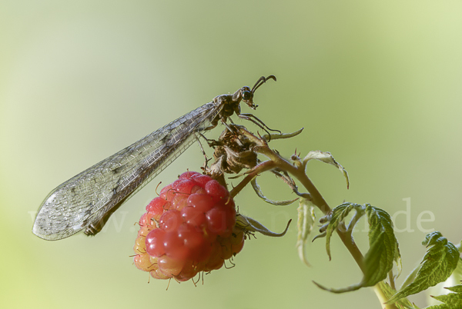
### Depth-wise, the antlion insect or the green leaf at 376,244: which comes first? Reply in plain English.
Measured from the camera, the closer of the antlion insect and the green leaf at 376,244 is the green leaf.

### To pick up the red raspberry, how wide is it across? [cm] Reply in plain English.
A grasp on the red raspberry requires a jaw opening of about 1.4 cm.

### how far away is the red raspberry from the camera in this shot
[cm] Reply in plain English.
From where the picture was taken, the red raspberry is about 6.1 cm away.

